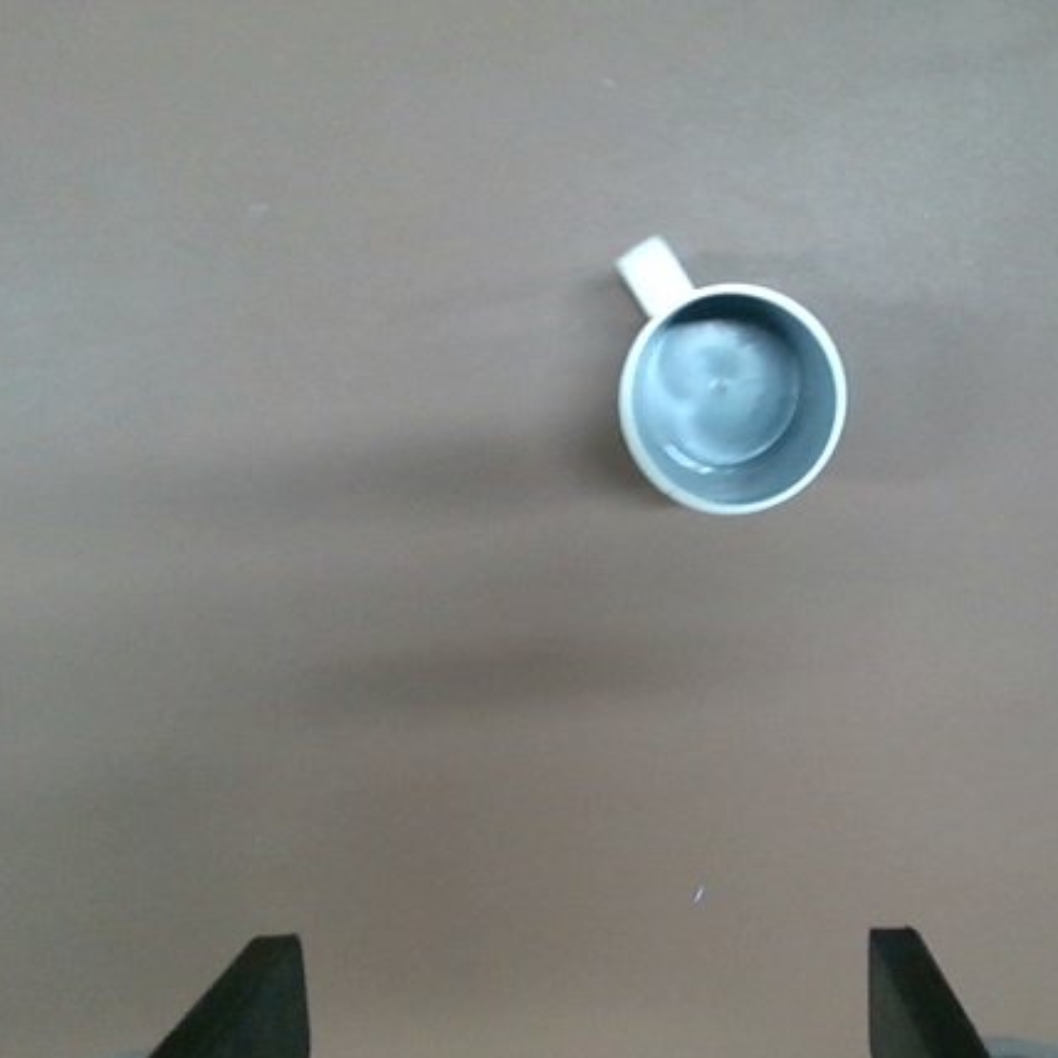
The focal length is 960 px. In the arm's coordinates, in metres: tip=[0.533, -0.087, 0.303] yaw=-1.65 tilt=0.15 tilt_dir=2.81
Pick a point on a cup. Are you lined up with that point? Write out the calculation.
Cup: pixel (732, 376)
Spot straight below the gripper: (649, 555)
Error right in the image ≈ 0.038 m
Error up in the image ≈ 0.084 m
Image right, in the arm's axes = (cos(yaw), sin(yaw)) = (cos(-1.65), sin(-1.65)) = (-0.079, -0.997)
Image up, in the arm's axes = (-sin(yaw), cos(yaw)) = (0.997, -0.079)
Move = error right * image right + error up * image up = 0.038 * (-0.079, -0.997) + 0.084 * (0.997, -0.079) = (0.081, -0.045) m
Goal = tip + move = (0.533, -0.087) + (0.081, -0.045) = (0.614, -0.132) m
Distance to move = sqrt(0.081^2 + (-0.045)^2) = 0.093 m
Lined up (within 0.02 m)? 0.093 >= 0.02, so no
